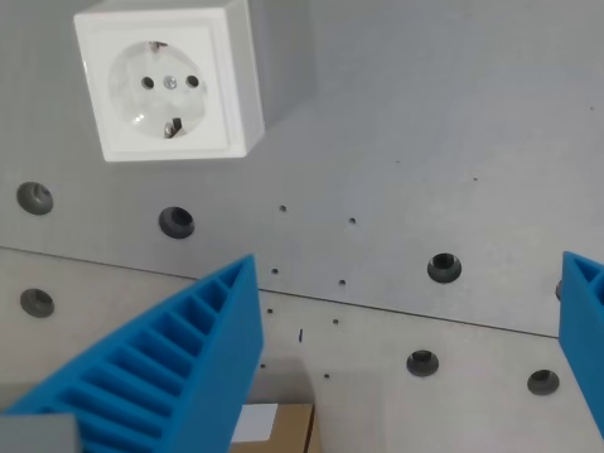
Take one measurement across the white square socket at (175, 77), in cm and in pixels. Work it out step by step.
Actual size ≈ 7.0 cm
Opposite edges: (87, 81), (256, 74)
Size in the image = √((256 − 87)² + (81 − 74)²) = 169 px
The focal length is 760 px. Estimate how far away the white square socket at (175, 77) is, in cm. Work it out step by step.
Distance = focal length × actual size ÷ size in the image = 760 × 7.0 ÷ 169 = 31.5 cm
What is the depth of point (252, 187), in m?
0.385
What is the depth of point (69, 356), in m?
0.430
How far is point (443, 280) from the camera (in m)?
0.408
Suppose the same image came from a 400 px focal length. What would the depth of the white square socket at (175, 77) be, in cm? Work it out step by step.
Distance = focal length × actual size ÷ size in the image = 400 × 7.0 ÷ 169 = 16.6 cm
